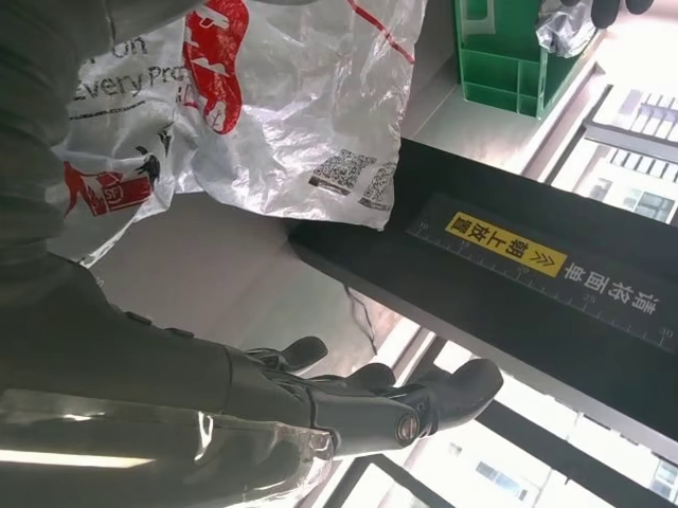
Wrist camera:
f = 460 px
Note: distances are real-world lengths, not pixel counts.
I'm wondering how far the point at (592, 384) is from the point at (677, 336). 5.8 cm
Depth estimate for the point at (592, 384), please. 24.6 cm
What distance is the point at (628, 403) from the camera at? 23.5 cm
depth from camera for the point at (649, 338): 24.9 cm
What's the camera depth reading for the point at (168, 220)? 28.0 cm
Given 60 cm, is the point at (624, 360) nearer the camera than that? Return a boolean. true
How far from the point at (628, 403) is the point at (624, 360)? 2.5 cm
